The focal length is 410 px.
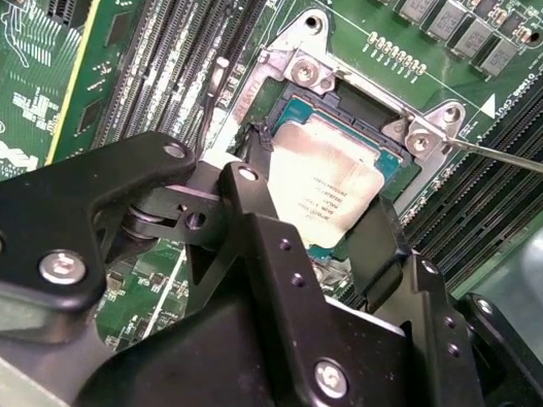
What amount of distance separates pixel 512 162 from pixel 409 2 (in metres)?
0.06

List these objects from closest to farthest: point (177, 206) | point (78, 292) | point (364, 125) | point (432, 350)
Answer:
1. point (78, 292)
2. point (432, 350)
3. point (177, 206)
4. point (364, 125)

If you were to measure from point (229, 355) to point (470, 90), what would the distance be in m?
0.12

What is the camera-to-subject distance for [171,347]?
0.211ft

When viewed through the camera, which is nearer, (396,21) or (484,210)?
(396,21)

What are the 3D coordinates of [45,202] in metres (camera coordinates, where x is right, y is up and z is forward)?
(-0.041, 0.000, 0.076)

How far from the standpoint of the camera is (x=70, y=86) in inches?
4.37

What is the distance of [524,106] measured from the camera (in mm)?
133

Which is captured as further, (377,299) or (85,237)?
(377,299)

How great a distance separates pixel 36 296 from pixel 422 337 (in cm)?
7.6

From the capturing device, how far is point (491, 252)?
0.17 meters

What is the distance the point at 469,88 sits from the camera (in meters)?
0.14

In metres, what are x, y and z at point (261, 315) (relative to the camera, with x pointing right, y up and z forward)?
(-0.002, -0.021, 0.076)

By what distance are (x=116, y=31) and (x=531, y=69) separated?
130mm

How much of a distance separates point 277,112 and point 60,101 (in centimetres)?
7.8

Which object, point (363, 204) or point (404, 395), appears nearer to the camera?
point (404, 395)

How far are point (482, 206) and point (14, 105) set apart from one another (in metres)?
0.18

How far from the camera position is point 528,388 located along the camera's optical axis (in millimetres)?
94

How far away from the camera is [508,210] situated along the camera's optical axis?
0.16m

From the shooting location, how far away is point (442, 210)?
158 millimetres

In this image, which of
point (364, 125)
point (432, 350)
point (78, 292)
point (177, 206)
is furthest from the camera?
point (364, 125)

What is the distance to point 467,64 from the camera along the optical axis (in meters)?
0.13

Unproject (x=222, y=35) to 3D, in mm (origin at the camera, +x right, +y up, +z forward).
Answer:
(-16, 54, 132)
